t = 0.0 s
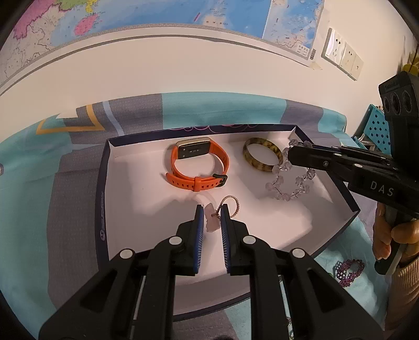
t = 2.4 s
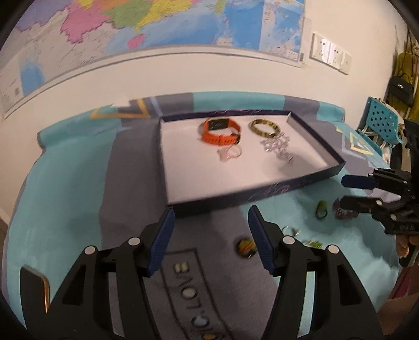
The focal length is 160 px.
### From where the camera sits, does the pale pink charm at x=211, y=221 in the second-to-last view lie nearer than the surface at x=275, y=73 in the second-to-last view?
yes

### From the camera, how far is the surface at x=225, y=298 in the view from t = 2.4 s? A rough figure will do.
11cm

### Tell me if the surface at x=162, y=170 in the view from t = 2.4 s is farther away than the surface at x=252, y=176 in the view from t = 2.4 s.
no

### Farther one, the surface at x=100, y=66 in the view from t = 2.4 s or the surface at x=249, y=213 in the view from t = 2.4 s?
the surface at x=100, y=66 in the view from t = 2.4 s

